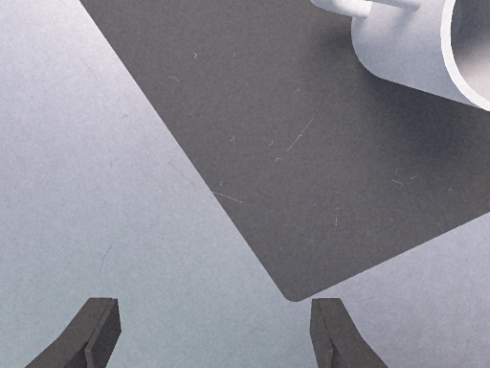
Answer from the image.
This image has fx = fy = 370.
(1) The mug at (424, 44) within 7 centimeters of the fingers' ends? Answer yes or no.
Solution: No.
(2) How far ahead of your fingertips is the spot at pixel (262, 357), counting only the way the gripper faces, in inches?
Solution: Roughly 4.9 inches.
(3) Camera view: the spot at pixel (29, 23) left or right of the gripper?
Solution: Left.
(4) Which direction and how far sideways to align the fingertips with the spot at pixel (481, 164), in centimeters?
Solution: Right: 17.4 centimeters.
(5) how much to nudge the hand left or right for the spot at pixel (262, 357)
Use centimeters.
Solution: Right: 2.8 centimeters.
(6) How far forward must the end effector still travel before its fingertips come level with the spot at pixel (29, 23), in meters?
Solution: Roughly 0.115 meters.
